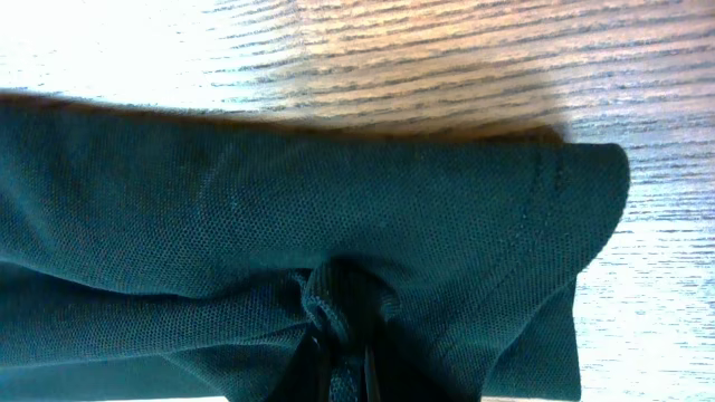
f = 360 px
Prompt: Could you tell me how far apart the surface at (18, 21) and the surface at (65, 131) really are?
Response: 3.3 cm

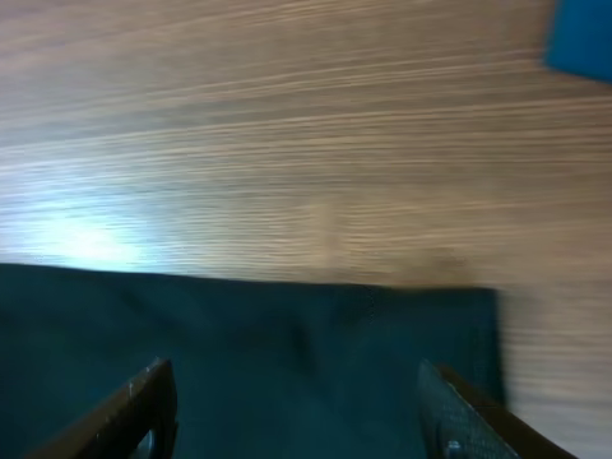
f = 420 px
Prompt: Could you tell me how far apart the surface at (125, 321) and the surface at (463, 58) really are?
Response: 23.1 cm

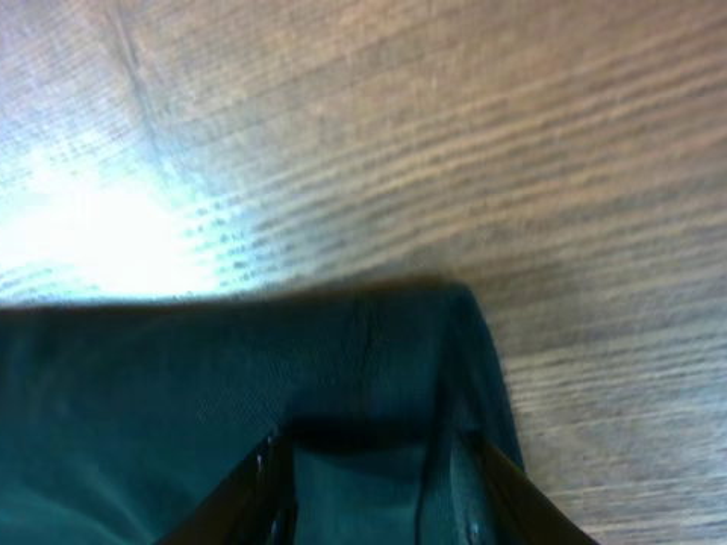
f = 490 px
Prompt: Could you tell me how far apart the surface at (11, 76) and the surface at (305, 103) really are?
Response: 9.4 cm

